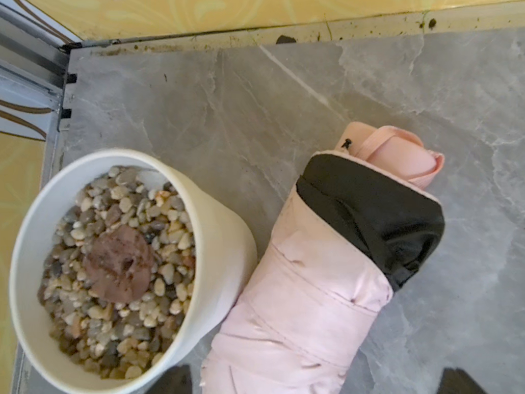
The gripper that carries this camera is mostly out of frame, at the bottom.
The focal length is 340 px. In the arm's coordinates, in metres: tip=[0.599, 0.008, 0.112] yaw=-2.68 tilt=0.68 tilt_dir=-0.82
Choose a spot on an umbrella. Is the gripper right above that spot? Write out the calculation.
Umbrella: at (309, 300)
Going straight down, the gripper lands at: (339, 338)
Error right in the picture ≈ -0.011 m
Error up in the picture ≈ 0.016 m
Picture right, in the arm's axes = (cos(yaw), sin(yaw)) = (cos(-2.68), sin(-2.68)) = (-0.895, -0.445)
Picture up, in the arm's axes = (-sin(yaw), cos(yaw)) = (0.445, -0.895)
Move = error right · picture right + error up · picture up = -0.011 · (-0.895, -0.445) + 0.016 · (0.445, -0.895) = (0.017, -0.009) m
Goal = tip + move = (0.599, 0.008) + (0.017, -0.009) = (0.616, -0.001) m
Distance to move = √(0.017² + (-0.009)²) = 0.019 m
Lined up (within 0.02 m)? 0.019 < 0.02, so yes
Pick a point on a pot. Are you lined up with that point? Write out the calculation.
Pot: at (227, 237)
Going straight down, the gripper lands at: (339, 338)
Error right in the picture ≈ -0.048 m
Error up in the picture ≈ 0.043 m
Picture right, in the arm's axes = (cos(yaw), sin(yaw)) = (cos(-2.68), sin(-2.68)) = (-0.895, -0.445)
Picture up, in the arm's axes = (-sin(yaw), cos(yaw)) = (0.445, -0.895)
Move = error right · picture right + error up · picture up = -0.048 · (-0.895, -0.445) + 0.043 · (0.445, -0.895) = (0.062, -0.017) m
Goal = tip + move = (0.599, 0.008) + (0.062, -0.017) = (0.661, -0.009) m
Distance to move = √(0.062² + (-0.017)²) = 0.064 m
Lined up (within 0.02 m)? 0.064 ≥ 0.02, so no
